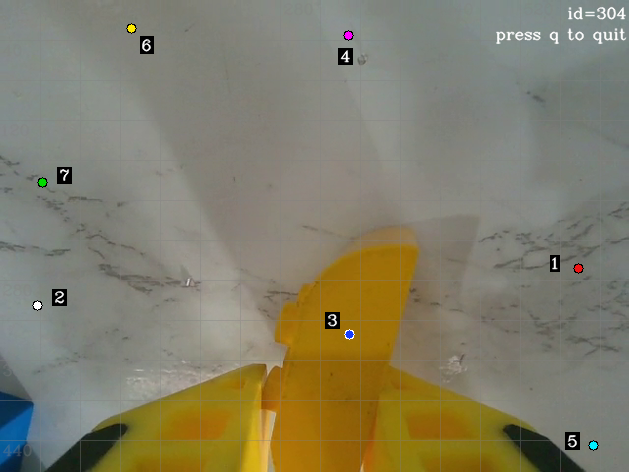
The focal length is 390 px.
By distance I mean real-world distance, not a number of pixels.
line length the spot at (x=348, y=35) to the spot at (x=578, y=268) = 8.5 centimetres
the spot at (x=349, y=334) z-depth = 7.4 centimetres
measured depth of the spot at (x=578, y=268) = 10.1 centimetres
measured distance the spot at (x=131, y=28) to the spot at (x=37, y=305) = 8.3 centimetres
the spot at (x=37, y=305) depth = 11.3 centimetres
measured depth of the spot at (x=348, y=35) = 9.6 centimetres
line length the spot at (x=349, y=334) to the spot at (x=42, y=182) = 9.5 centimetres
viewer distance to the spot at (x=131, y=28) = 9.9 centimetres
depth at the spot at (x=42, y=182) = 10.7 centimetres
